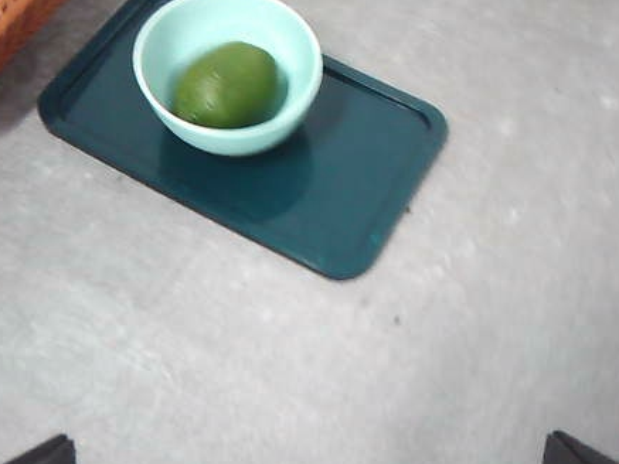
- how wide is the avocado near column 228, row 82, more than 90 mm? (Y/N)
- N
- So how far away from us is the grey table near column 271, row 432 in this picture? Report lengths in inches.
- Approximately 15.3 in.
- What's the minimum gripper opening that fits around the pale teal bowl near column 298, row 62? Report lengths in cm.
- Around 11.9 cm, I'd say.
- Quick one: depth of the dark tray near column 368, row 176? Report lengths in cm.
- 45.8 cm from the camera.
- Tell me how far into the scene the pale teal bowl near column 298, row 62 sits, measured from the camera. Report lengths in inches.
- It's about 17.2 in away.
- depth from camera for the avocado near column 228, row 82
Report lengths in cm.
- It's about 41.0 cm away.
